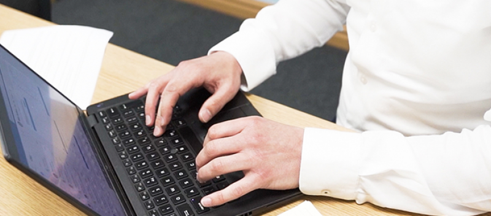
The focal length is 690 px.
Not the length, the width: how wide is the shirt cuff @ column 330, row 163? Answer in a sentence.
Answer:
The shirt cuff @ column 330, row 163 has a width of 9.5 centimeters.
